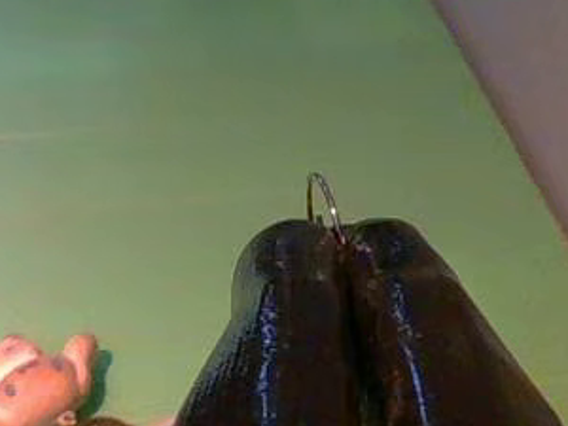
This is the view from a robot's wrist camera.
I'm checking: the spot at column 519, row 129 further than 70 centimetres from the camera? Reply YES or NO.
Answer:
NO
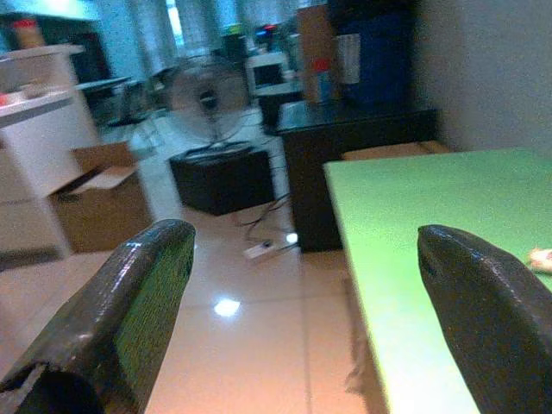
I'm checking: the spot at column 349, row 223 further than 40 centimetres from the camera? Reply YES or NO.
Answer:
YES
